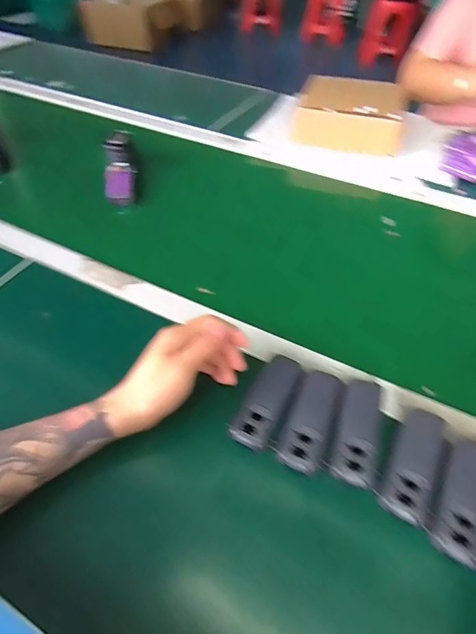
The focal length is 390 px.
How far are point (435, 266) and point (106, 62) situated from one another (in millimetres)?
996

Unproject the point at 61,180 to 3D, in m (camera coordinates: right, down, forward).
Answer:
(-0.564, -0.438, 1.240)

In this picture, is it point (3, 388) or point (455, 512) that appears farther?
point (3, 388)

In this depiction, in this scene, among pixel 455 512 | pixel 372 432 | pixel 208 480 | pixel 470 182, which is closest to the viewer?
pixel 455 512

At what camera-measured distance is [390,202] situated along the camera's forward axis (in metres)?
0.868

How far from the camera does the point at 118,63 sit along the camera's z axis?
106.0 cm

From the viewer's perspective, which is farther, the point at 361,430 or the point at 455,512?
the point at 361,430

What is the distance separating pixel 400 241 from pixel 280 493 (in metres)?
0.639

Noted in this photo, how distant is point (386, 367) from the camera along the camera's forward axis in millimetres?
972

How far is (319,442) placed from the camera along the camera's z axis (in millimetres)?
373

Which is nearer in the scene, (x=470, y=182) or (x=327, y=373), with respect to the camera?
(x=327, y=373)

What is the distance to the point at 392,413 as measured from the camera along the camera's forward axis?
0.393m

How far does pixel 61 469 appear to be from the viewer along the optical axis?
0.345m

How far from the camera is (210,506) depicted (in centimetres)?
85.5

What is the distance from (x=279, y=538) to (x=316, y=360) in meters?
0.616

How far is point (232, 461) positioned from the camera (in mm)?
864

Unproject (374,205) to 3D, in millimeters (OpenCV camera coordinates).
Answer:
(305, -250, 870)

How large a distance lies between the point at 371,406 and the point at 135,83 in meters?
1.137

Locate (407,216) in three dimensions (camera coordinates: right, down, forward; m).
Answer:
(0.387, -0.229, 0.888)

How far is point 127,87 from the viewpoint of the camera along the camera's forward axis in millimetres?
1118

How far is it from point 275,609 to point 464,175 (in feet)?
3.074

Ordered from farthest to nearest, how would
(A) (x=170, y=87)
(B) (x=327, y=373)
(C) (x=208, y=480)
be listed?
1. (A) (x=170, y=87)
2. (C) (x=208, y=480)
3. (B) (x=327, y=373)

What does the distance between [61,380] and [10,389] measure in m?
0.072
